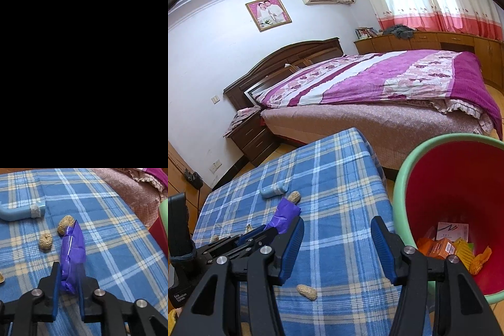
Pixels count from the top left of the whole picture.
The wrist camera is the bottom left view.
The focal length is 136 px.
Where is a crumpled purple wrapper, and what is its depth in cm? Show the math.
Pixel: (72, 253)
Edges: (59, 256), (85, 257)
Size in pixels = √((85 − 59)² + (257 − 256)²) = 26 px
Physical size ≈ 2.6 cm
Distance = focal length × physical size / size in pixels = 136 × 2.6 / 26 = 13.6 cm
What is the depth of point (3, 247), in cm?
14.8
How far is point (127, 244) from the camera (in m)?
0.189
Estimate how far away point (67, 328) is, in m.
0.108
